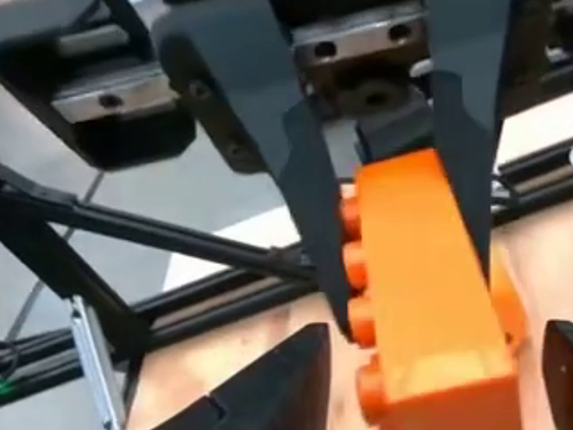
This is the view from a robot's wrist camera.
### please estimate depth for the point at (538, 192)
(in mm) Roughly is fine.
543 mm

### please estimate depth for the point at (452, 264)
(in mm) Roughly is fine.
95 mm

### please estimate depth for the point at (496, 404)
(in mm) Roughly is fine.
78 mm

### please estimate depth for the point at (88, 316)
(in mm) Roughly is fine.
630 mm

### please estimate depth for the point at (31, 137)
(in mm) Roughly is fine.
4365 mm

